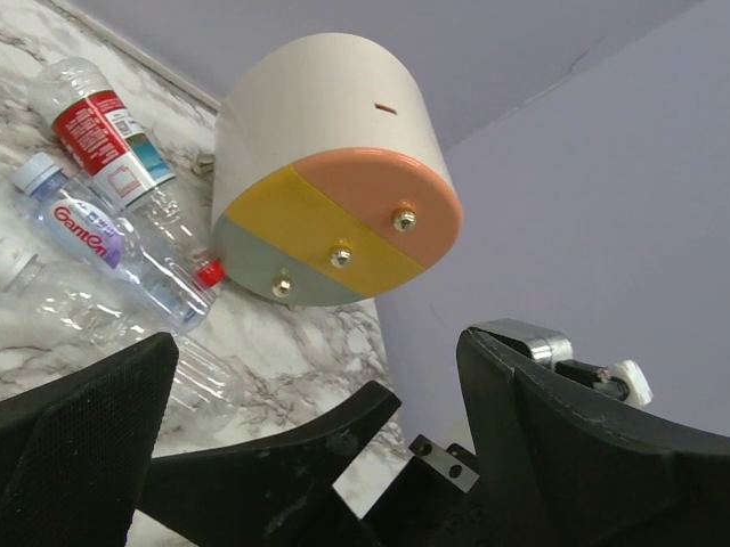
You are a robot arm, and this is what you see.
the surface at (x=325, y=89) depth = 43.2 cm
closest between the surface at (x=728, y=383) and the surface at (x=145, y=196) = the surface at (x=145, y=196)
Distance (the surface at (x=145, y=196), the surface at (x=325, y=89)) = 18.3 cm
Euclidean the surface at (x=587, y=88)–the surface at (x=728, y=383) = 44.7 cm
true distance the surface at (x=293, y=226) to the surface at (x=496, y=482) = 35.6 cm
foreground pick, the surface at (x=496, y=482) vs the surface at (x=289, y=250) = the surface at (x=496, y=482)
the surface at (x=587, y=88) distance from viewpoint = 75.3 cm
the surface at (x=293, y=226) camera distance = 44.7 cm
